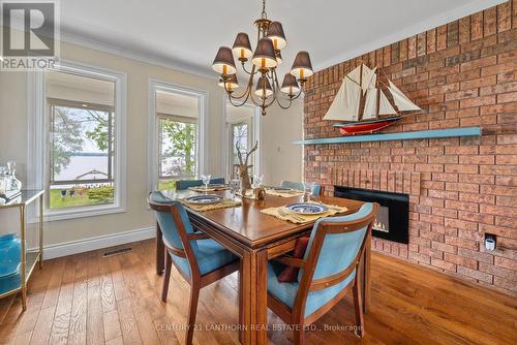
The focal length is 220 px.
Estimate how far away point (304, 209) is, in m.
1.434
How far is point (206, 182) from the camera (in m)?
2.129
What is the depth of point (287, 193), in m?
2.025
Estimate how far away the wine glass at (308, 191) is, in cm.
179.3
